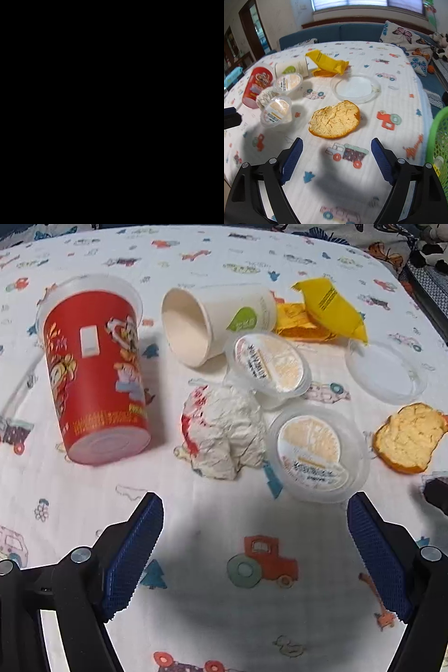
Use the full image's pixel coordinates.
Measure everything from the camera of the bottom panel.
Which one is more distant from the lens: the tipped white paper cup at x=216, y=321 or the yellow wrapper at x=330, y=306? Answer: the yellow wrapper
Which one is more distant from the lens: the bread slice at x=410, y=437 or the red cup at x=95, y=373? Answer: the bread slice
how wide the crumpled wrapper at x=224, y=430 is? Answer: 4.9 cm
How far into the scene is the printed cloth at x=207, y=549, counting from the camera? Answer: 16.5 cm
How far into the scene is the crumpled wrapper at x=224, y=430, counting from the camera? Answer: 16.5 cm
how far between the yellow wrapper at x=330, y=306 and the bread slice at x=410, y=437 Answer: 13.5 cm
